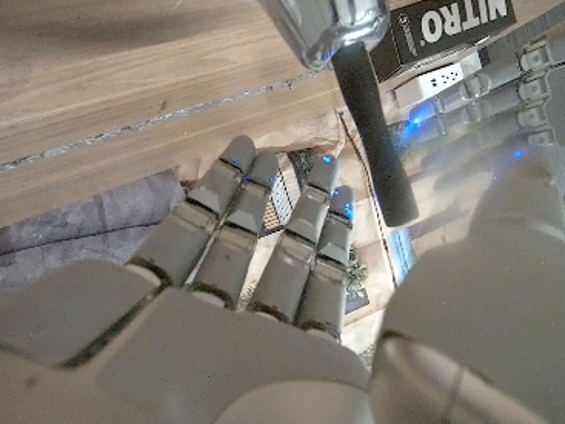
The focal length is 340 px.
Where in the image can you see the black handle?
[377,128]

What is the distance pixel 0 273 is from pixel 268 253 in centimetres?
37.0

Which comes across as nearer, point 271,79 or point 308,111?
point 271,79

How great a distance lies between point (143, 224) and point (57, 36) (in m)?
0.417

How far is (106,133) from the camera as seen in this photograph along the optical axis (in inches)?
11.19

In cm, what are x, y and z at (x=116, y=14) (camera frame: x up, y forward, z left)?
(7.7, 15.2, 7.0)

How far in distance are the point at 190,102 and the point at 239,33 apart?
100 mm

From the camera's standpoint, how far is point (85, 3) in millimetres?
138

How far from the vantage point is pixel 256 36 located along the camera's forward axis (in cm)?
22.8

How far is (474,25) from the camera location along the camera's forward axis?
0.989 feet

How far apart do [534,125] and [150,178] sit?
0.488 m

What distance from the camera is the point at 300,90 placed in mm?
415

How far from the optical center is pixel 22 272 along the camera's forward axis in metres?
0.472

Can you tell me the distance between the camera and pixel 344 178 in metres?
0.662

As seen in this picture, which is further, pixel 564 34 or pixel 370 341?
pixel 370 341

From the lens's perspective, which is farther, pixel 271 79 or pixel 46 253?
pixel 46 253

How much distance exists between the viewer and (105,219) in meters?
0.520

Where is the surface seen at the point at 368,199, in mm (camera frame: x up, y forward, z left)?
(21, 676, -171)
